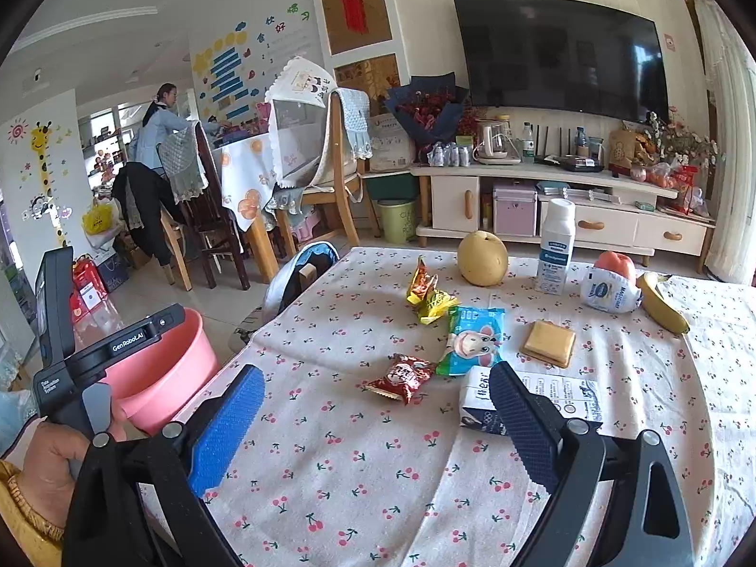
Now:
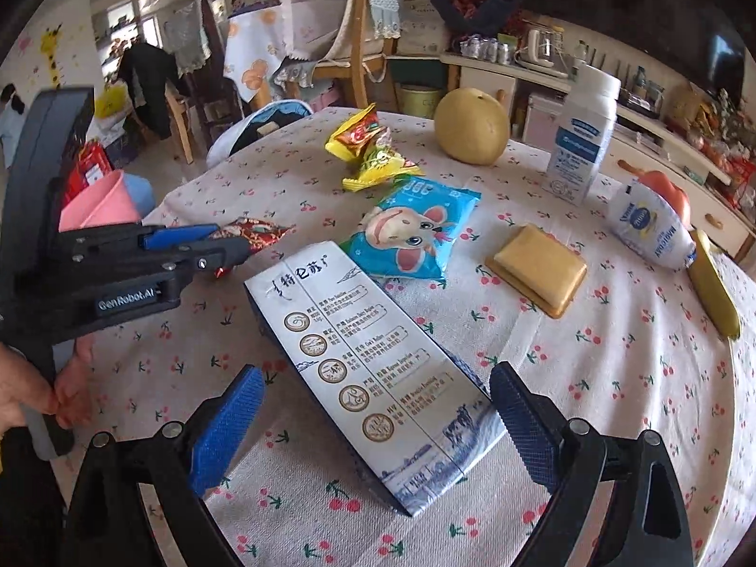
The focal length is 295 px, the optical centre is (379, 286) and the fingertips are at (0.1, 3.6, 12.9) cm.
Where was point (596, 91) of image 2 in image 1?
[560, 219]
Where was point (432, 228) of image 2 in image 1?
[489, 339]
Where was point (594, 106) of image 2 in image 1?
[561, 230]
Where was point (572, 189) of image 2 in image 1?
[555, 285]
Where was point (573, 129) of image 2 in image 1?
[550, 248]
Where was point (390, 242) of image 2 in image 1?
[471, 353]
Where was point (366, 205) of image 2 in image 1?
[436, 332]
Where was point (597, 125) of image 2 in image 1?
[564, 241]
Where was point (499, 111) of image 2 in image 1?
[501, 246]
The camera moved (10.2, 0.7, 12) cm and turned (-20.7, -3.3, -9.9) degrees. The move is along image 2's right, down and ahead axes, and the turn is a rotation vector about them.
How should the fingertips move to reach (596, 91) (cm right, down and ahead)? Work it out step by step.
In image 1: (560, 219)
Lens distortion: too large to triangulate
Estimated depth ≈ 14.9 cm
Right of the camera ≈ 17.7 cm
Down from the camera ≈ -15.9 cm
Offset = (right, down, depth) - fingertips = (17.7, -15.9, 14.9) - (0.1, 3.6, 12.9) = (17.6, -19.5, 2.0) cm
Between the fingers? no
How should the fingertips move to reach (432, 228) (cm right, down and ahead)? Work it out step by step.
In image 1: (489, 339)
Lens distortion: too large to triangulate
Estimated depth ≈ 18.1 cm
Right of the camera = (x - centre x) * depth / focal length = (432 - 379) * 18.1 / 295 = 3.3 cm
Down from the camera = (y - centre y) * depth / focal length = (228 - 286) * 18.1 / 295 = -3.6 cm
Offset = (right, down, depth) - fingertips = (3.3, -3.6, 18.1) - (0.1, 3.6, 12.9) = (3.2, -7.2, 5.2) cm
Between the fingers? no
